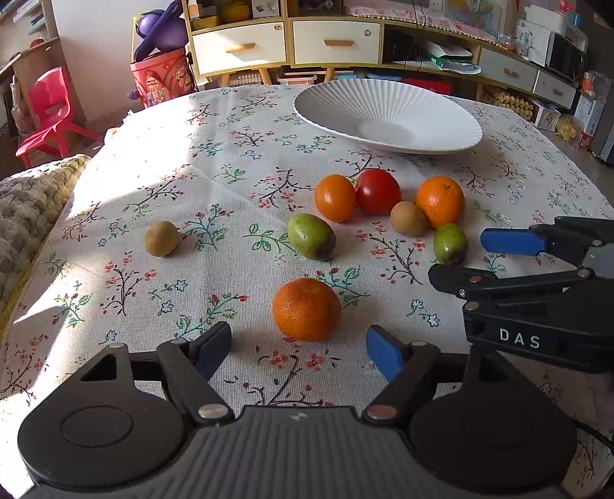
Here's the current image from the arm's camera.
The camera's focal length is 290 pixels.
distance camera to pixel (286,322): 14 cm
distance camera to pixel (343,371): 15 cm
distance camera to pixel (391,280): 18 cm
